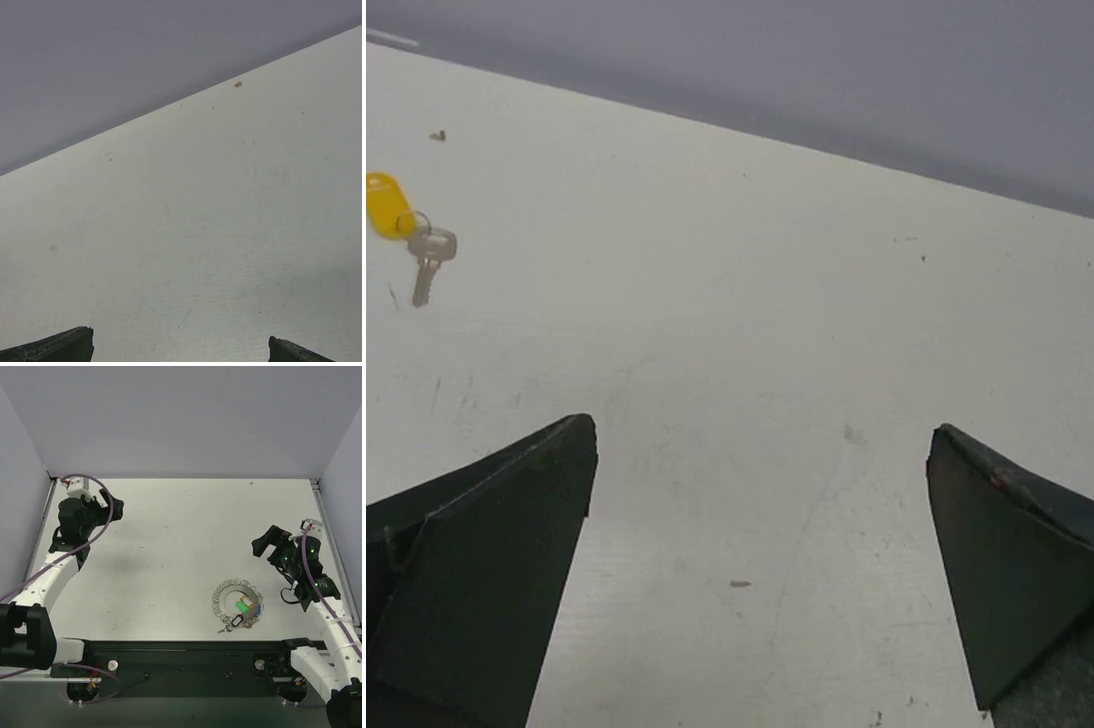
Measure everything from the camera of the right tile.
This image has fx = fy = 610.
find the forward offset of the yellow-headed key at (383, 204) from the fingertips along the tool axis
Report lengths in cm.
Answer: 21.6
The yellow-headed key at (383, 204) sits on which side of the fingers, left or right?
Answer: left
